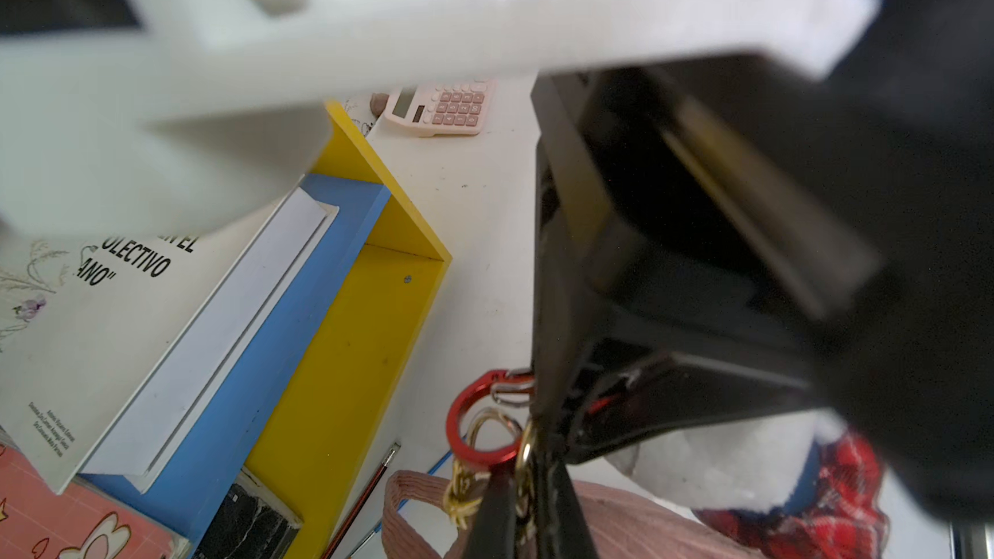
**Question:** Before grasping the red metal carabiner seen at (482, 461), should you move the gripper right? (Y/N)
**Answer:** N

